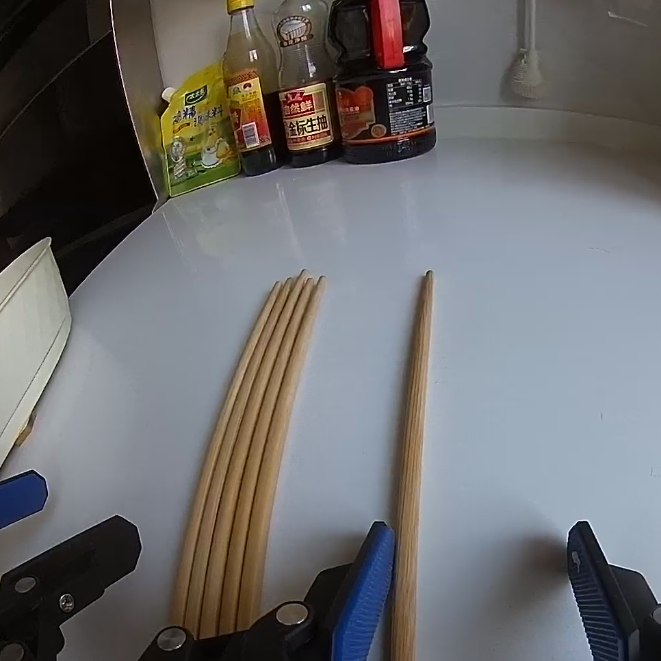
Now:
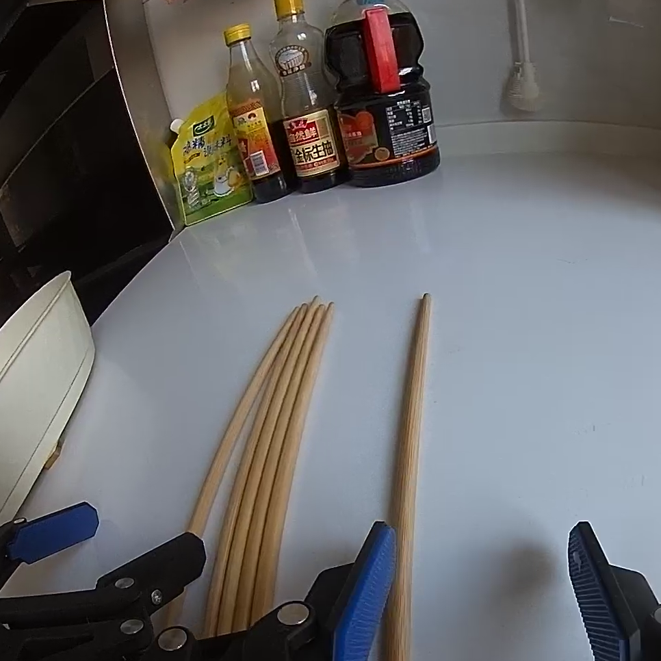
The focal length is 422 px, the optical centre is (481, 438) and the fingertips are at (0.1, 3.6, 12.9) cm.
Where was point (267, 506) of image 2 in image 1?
[253, 493]
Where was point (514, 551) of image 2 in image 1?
[519, 547]
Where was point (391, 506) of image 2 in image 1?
[392, 501]
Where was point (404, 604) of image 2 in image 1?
[408, 600]
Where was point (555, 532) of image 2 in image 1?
[559, 527]
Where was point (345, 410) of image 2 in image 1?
[338, 391]
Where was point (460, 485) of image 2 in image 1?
[464, 477]
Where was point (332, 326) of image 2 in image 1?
[322, 300]
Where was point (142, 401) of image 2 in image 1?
[120, 377]
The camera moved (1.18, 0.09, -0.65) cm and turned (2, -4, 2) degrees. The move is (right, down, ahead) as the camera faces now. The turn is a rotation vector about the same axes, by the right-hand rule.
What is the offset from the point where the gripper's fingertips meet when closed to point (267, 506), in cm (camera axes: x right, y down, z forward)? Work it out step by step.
Same point in image 1: (253, 493)
Lens distortion: large, but it has little effect on this depth
With the camera's turn undone = (253, 493) rotated by (-2, 4, -2) degrees = (291, 513)
Disparity in x = 291 − 267 = 24 px
Pixels from centre = 291 − 481 = -190 px
Depth = (focal length × move right − pixels from centre × move ahead) / disparity = (422 × 1.18 − (-190) × (-0.65)) / 24 = (497.96 − 123.5) / 24 = 374.46 / 24 = 15.6 cm
Right of the camera ≈ -8.8 cm
Down from the camera ≈ 2.8 cm
From the fingertips = (right, down, depth) − fingertips = (-8.8, 2.8, 15.6) − (0.1, 3.6, 12.9) = (-8.9, -0.8, 2.7) cm
Between the fingers? no
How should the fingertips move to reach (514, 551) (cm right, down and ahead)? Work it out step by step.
Same point in image 1: (519, 547)
Lens distortion: small
With the camera's turn undone = (519, 547) rotated by (-2, 4, -2) degrees = (554, 562)
Disparity in x = 554 − 514 = 40 px
Pixels from centre = 554 − 481 = 73 px
Depth = (focal length × move right − pixels from centre × move ahead) / disparity = (422 × 1.18 − 73 × (-0.65)) / 40 = (497.96 − (-47.45)) / 40 = 545.41 / 40 = 13.6 cm
Right of the camera = (x − centre x) × depth / focal length = (514 − 481) × 13.6 / 422 = 1.1 cm
Down from the camera = (y − centre y) × depth / focal length = (551 − 438) × 13.6 / 422 = 3.6 cm
From the fingertips = (right, down, depth) − fingertips = (1.1, 3.6, 13.6) − (0.1, 3.6, 12.9) = (1.0, 0.0, 0.7) cm
Between the fingers? maybe
